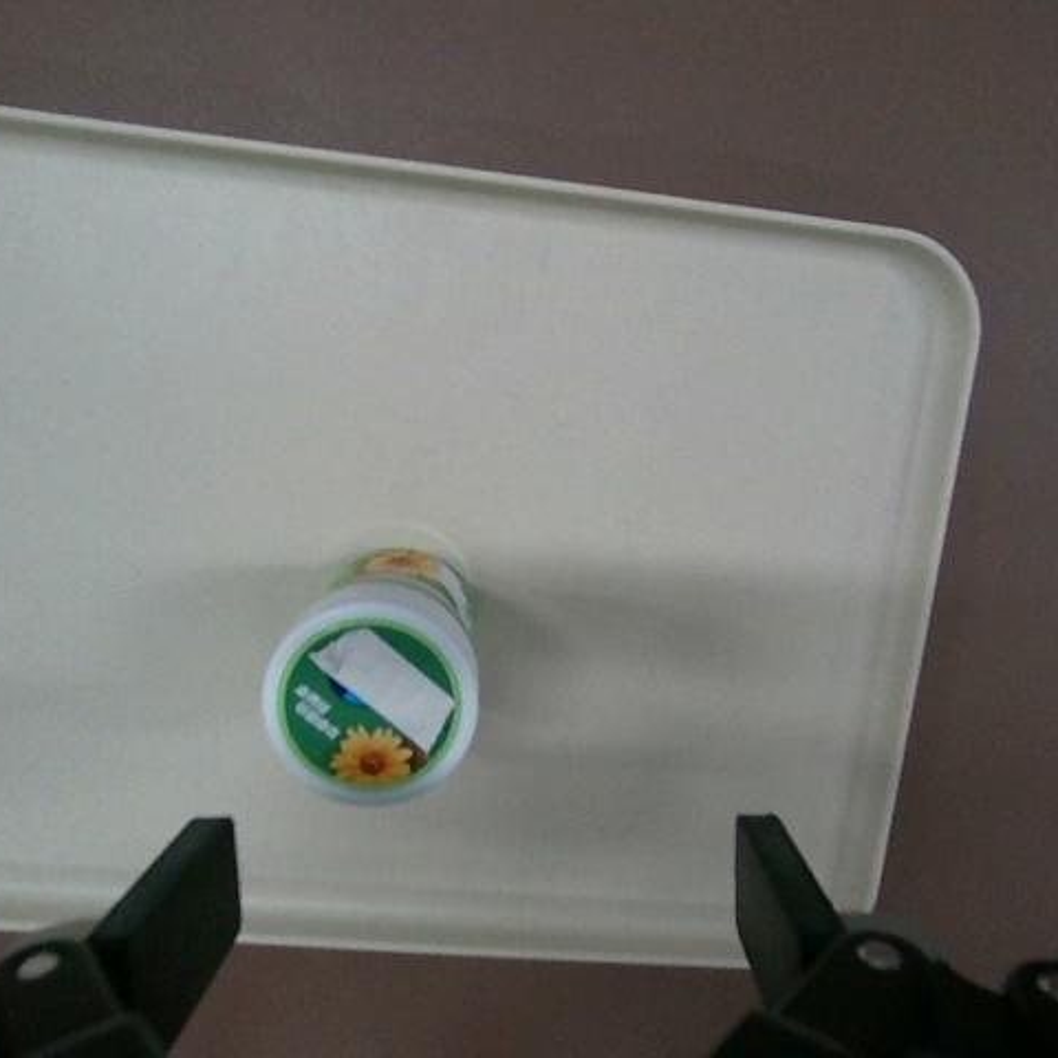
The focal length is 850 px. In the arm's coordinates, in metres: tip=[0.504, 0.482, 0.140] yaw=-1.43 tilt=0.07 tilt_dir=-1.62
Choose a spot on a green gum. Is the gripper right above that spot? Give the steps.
Green gum: pixel (373, 695)
Spot straight below the gripper: (487, 624)
Error right in the image ~ -0.029 m
Error up in the image ~ 0.004 m
Image right, in the arm's axes = (cos(yaw), sin(yaw)) = (cos(-1.43), sin(-1.43)) = (0.140, -0.990)
Image up, in the arm's axes = (-sin(yaw), cos(yaw)) = (0.990, 0.140)
Move = error right * image right + error up * image up = -0.029 * (0.140, -0.990) + 0.004 * (0.990, 0.140) = (0.000, 0.029) m
New position = tip + move = (0.504, 0.482) + (0.000, 0.029) = (0.504, 0.511) m
Length of the move = sqrt(0.000**2 + 0.029**2) = 0.029 m
Lined up (within 0.02 m)? 0.029 >= 0.02, so no
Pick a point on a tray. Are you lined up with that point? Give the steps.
Tray: pixel (752, 441)
Spot straight below the gripper: (487, 624)
Error right in the image ~ 0.094 m
Error up in the image ~ 0.061 m
Image right, in the arm's axes = (cos(yaw), sin(yaw)) = (cos(-1.43), sin(-1.43)) = (0.140, -0.990)
Image up, in the arm's axes = (-sin(yaw), cos(yaw)) = (0.990, 0.140)
Move = error right * image right + error up * image up = 0.094 * (0.140, -0.990) + 0.061 * (0.990, 0.140) = (0.074, -0.085) m
New position = tip + move = (0.504, 0.482) + (0.074, -0.085) = (0.578, 0.397) m
Length of the move = sqrt(0.074**2 + (-0.085)**2) = 0.113 m
Lined up (within 0.02 m)? 0.113 >= 0.02, so no
